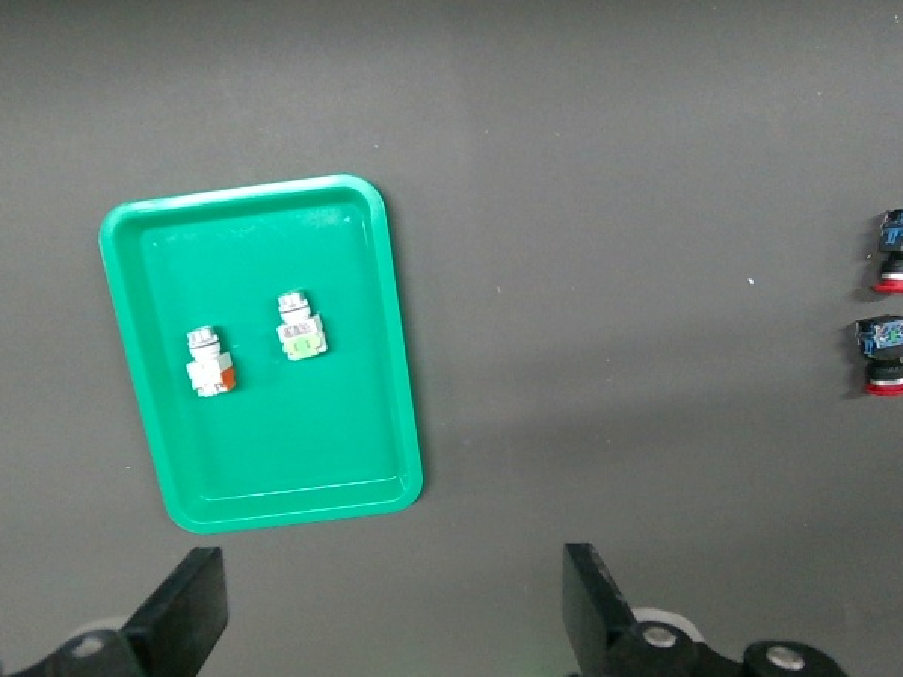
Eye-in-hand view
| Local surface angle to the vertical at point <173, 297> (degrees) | 90 degrees |
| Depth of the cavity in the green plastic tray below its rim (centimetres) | 2.7 cm |
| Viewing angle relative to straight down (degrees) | 11 degrees |
